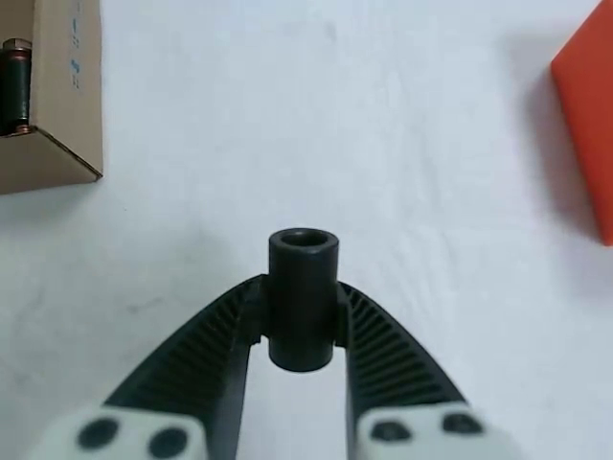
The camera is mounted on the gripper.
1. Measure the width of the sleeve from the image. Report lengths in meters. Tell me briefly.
Approximately 0.022m.
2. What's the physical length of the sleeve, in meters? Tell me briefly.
0.043m, roughly.
